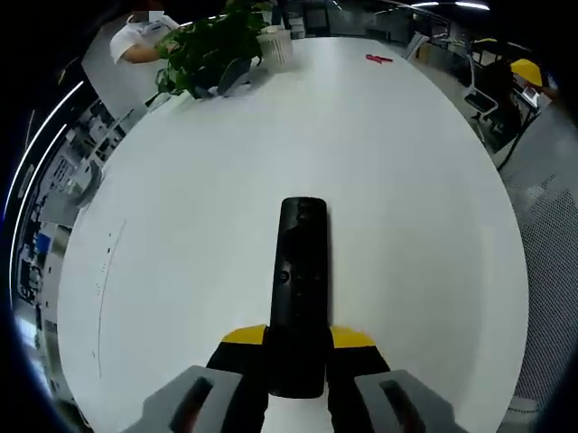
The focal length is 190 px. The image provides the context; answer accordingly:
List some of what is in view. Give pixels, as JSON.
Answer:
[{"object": "plant", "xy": [211, 45]}]

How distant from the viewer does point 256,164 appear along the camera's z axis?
209 mm

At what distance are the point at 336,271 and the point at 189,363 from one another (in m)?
0.161

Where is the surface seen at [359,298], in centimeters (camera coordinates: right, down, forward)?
(4.6, 5.1, 13.0)

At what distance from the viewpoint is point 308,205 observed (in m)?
0.139

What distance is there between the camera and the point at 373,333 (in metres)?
0.117

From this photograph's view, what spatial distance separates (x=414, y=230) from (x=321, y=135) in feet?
0.505

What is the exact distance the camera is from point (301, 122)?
0.769ft

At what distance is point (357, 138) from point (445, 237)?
5.88 inches

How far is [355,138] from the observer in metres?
0.204

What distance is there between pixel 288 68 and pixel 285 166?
16.14 inches

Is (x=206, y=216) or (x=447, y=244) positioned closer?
(x=447, y=244)

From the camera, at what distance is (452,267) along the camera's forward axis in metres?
0.123

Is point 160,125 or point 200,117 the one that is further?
point 160,125

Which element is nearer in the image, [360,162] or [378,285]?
[378,285]

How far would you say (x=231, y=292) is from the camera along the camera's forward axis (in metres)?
0.148

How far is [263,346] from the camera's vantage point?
0.081 m

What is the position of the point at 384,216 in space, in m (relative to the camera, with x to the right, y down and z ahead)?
(0.075, -0.011, 0.155)
